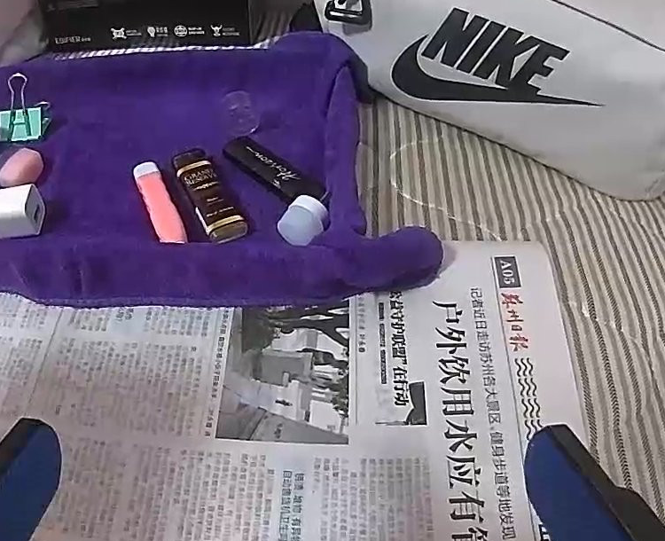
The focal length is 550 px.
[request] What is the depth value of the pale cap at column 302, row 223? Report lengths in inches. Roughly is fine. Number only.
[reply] 12
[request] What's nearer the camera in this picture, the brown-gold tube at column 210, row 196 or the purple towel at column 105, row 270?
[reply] purple towel
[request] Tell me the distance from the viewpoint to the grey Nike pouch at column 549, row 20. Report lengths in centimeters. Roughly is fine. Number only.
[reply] 30
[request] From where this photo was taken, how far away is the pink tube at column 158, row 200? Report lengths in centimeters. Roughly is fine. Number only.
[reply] 31
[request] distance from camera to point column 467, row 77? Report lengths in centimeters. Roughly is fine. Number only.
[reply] 35
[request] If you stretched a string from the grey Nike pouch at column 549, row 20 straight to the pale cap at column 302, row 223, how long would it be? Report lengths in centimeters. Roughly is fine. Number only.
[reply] 20
